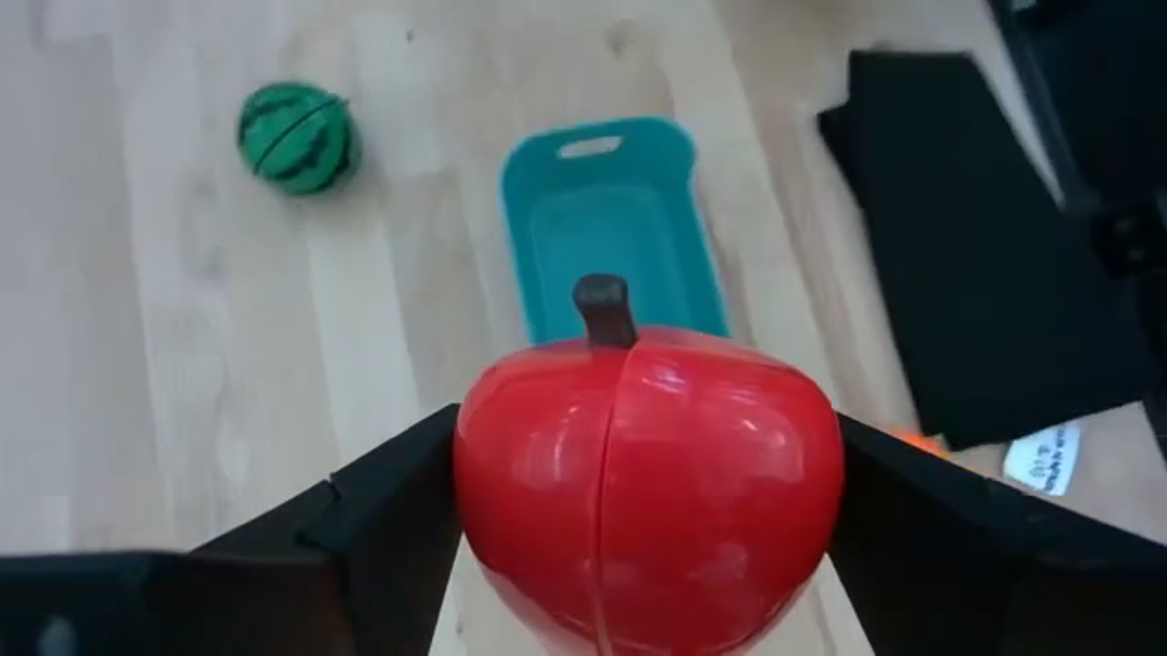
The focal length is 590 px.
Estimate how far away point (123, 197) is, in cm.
33.7
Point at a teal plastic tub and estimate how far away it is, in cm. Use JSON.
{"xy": [597, 194], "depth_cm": 35.0}
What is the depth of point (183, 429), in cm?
31.5
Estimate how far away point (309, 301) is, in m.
0.333
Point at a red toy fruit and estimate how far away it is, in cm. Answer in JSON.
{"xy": [650, 443], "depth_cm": 7.0}
